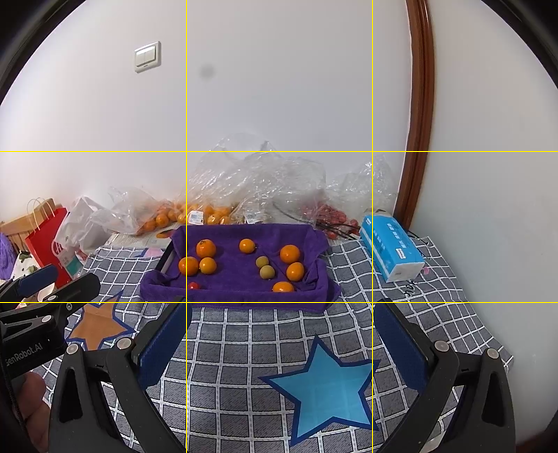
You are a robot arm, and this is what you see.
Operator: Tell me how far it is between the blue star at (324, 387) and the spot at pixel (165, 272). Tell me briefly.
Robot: About 14.5 inches, straight-line.
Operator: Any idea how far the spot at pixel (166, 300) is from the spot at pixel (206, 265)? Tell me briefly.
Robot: Close to 4.2 inches.
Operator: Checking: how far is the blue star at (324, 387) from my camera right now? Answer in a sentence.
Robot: The blue star at (324, 387) sits about 9.2 inches away.
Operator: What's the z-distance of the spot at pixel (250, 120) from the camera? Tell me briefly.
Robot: Looks like 20.0 inches.
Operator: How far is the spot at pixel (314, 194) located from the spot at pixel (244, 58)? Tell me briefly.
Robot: roughly 16.1 inches
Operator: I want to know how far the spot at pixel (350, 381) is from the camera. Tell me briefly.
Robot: 9.3 inches.
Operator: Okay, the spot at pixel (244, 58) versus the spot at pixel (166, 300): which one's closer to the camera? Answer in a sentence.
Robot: The spot at pixel (166, 300) is closer.
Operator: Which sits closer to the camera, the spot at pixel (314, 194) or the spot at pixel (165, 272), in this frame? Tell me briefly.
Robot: Looks like the spot at pixel (165, 272).
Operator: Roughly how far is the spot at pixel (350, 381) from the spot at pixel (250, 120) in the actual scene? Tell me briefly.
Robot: 23.9 inches
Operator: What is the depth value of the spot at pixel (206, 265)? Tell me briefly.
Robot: Looks like 15.8 inches.
